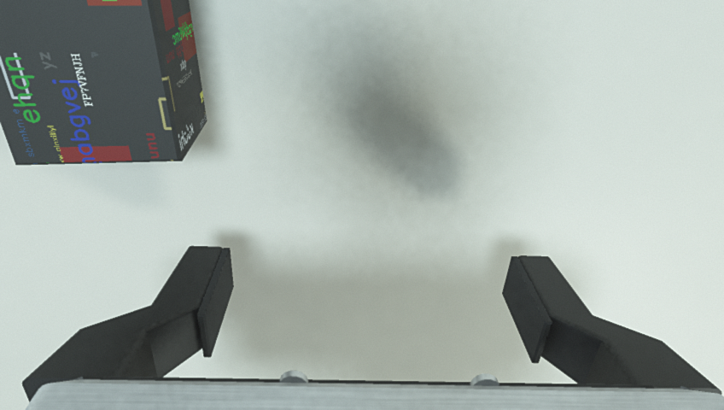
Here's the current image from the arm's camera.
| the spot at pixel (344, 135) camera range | 14.3 cm |
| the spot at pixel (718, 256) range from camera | 17.8 cm |
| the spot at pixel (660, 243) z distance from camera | 17.3 cm |
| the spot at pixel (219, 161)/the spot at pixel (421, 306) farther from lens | The spot at pixel (421, 306) |
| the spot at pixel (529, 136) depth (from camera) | 14.9 cm |
